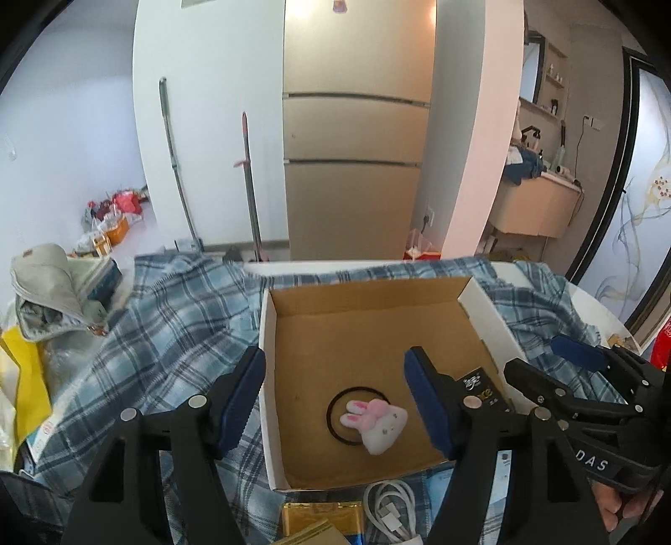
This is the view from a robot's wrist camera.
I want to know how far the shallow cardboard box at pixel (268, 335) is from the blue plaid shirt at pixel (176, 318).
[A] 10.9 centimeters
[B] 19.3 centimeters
A
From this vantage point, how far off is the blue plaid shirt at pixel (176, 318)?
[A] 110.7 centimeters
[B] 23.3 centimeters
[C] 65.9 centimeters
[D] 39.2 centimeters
B
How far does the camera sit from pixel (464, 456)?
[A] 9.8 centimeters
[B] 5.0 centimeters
B
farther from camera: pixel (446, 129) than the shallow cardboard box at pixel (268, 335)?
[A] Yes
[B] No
A
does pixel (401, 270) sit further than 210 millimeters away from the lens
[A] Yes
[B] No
A
